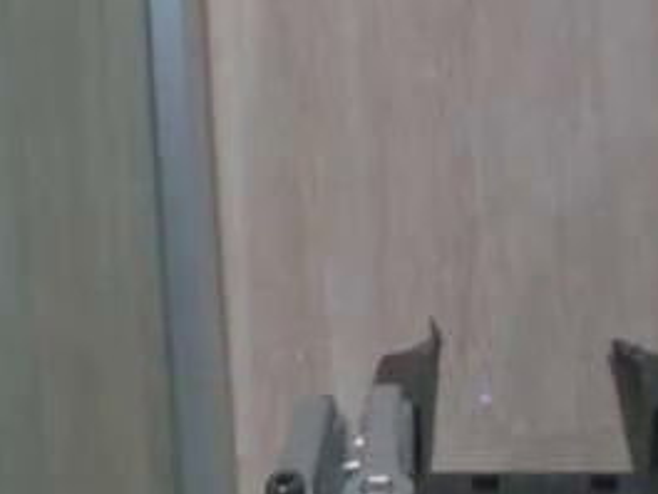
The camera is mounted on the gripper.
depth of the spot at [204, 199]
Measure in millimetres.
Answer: 621 millimetres
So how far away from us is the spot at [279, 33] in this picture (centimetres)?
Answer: 61.9 centimetres
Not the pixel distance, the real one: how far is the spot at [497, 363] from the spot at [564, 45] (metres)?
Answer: 0.188 metres
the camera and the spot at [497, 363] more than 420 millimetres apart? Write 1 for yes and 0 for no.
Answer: 1
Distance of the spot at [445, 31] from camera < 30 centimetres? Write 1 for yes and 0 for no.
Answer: 0
